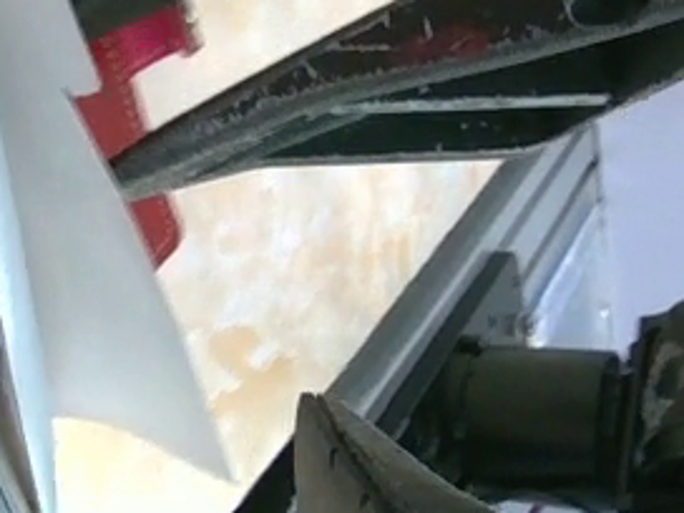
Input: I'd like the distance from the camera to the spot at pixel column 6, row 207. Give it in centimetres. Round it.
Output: 15
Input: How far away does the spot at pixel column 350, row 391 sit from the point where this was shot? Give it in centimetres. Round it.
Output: 39
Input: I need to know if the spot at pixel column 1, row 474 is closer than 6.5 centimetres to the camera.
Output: no
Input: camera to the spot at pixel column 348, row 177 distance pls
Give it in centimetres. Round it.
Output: 38
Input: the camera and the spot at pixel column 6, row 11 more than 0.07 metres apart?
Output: yes
